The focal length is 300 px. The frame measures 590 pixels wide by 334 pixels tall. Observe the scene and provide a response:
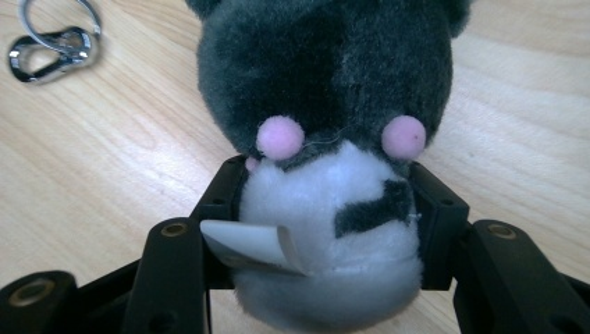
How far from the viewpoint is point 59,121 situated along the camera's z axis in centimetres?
15.2

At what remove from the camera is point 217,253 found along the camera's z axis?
70mm

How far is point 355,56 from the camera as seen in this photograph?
0.199 ft

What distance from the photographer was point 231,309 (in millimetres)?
134

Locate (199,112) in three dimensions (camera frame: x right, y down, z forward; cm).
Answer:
(-4.5, -2.6, 14.3)

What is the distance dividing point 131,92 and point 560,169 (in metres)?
0.193

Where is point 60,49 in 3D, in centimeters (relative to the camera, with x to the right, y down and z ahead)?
(-11.1, -5.6, 14.2)

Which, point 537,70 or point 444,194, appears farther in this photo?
point 537,70

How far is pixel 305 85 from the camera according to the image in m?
0.063

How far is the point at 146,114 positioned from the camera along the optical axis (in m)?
0.146

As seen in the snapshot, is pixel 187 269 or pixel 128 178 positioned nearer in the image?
pixel 187 269

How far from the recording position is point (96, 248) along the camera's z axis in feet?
0.481

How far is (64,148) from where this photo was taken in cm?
15.1

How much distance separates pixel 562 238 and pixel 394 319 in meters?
0.075

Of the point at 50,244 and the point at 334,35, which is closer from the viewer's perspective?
the point at 334,35

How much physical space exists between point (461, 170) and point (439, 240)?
6.6 cm

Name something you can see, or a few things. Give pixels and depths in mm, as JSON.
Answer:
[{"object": "plush toy", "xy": [323, 103], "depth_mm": 63}]

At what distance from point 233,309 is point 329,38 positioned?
12.1cm
